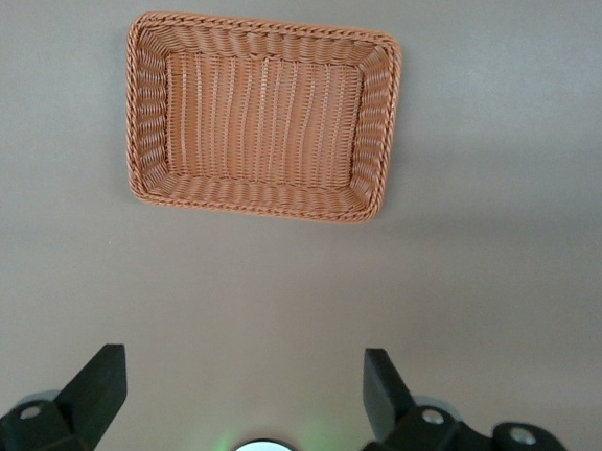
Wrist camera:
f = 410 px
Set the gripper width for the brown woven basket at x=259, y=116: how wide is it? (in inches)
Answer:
9.6
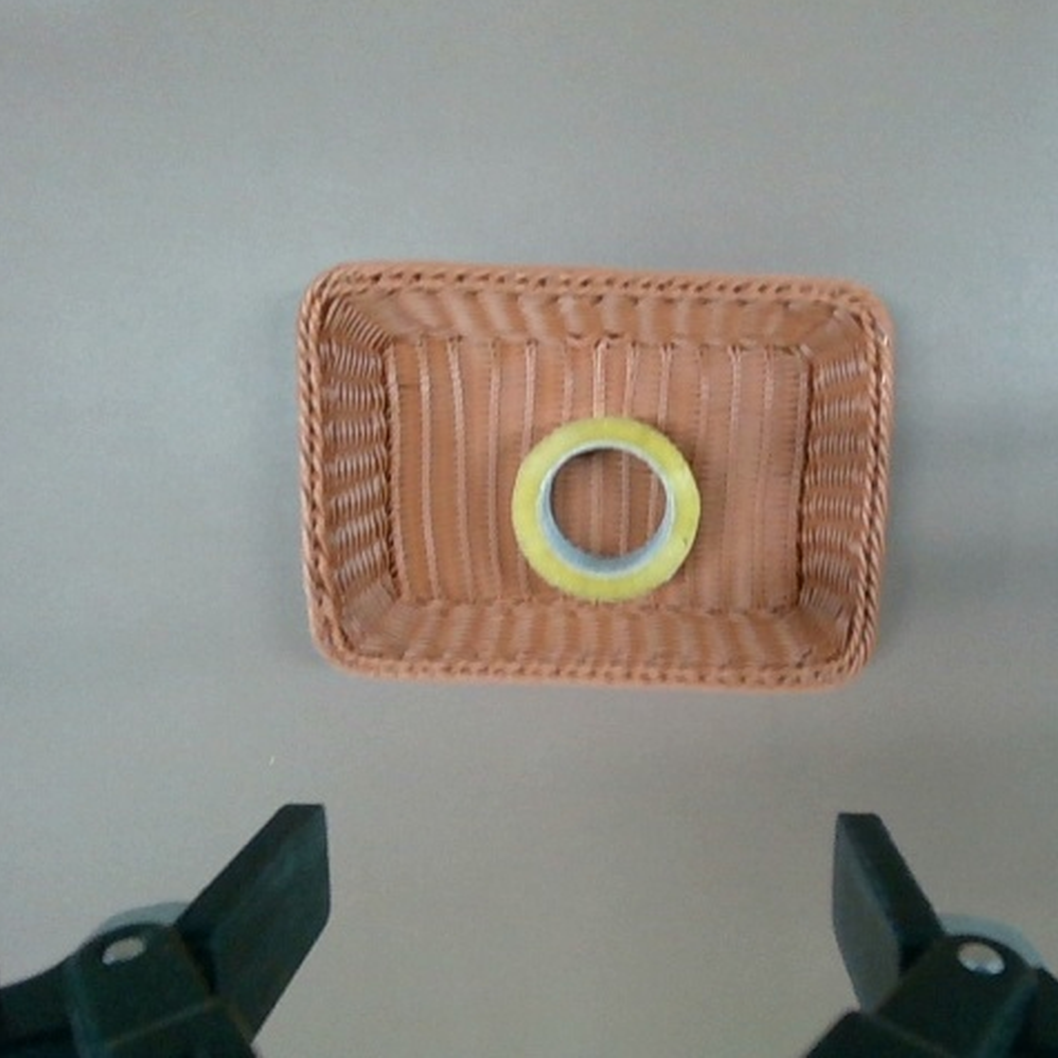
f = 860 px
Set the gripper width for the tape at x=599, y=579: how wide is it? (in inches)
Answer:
4.6
